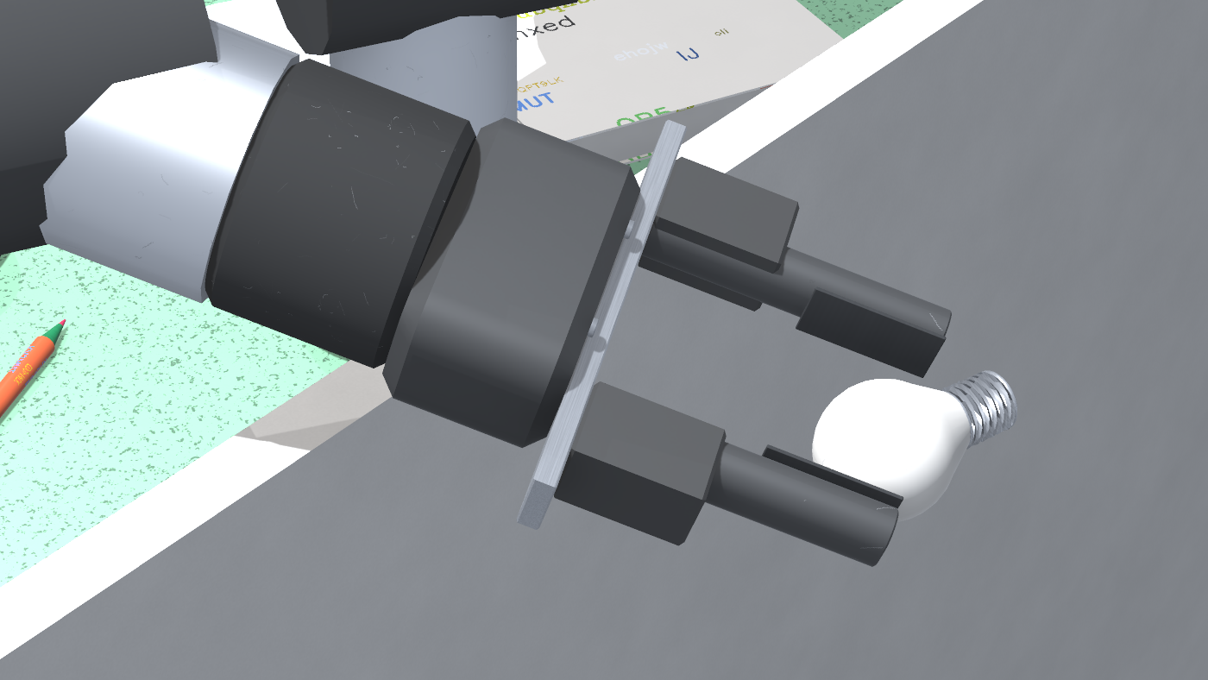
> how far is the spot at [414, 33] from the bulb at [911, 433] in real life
about 33.8cm
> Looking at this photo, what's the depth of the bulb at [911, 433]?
about 71.6cm
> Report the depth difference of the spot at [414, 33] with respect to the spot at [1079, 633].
about -26.3cm
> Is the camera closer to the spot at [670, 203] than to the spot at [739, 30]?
yes
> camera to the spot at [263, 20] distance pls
about 122.1cm
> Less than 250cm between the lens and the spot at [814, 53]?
yes
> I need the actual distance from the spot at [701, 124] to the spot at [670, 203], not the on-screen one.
about 43.6cm
